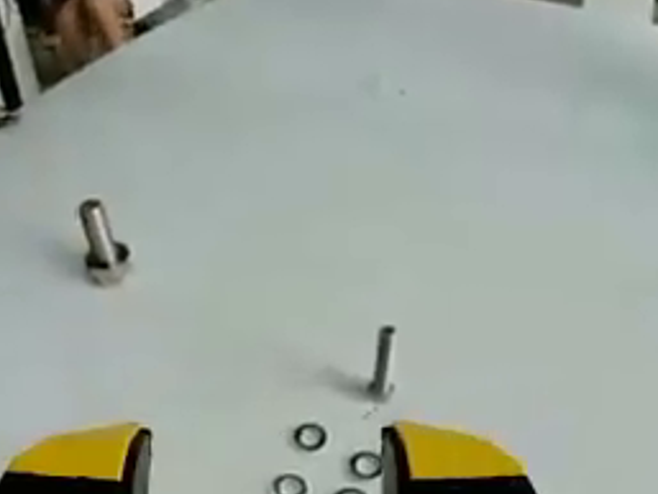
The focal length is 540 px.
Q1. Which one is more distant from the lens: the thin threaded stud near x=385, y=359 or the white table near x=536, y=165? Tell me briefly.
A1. Probably the white table.

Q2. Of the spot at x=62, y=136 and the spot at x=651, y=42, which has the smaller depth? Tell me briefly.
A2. The spot at x=62, y=136, I think.

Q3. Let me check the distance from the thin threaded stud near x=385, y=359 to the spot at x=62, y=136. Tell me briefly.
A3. 484 mm or so.

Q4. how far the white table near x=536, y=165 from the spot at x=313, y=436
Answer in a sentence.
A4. I'd say 362 mm.

